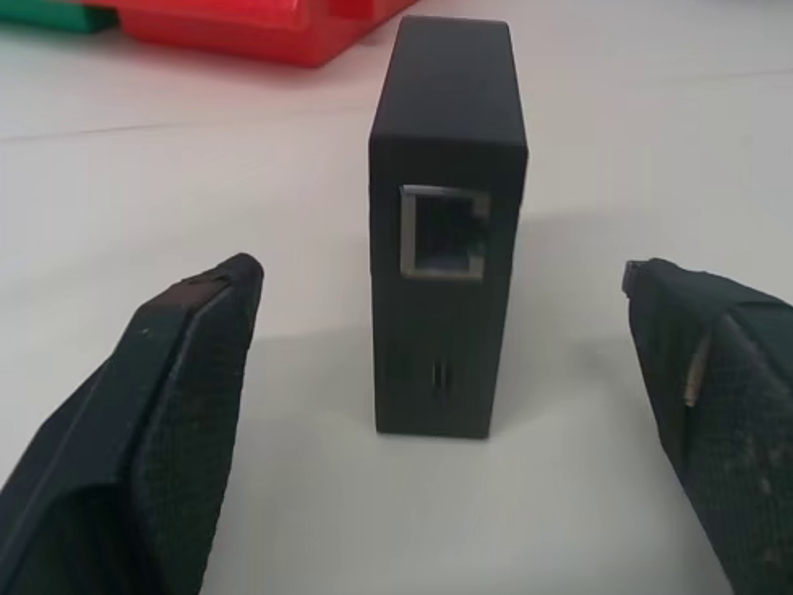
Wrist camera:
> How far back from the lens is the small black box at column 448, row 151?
~7.9 centimeters
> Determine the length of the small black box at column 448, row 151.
~7.2 centimeters
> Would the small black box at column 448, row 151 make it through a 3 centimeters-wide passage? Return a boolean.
true
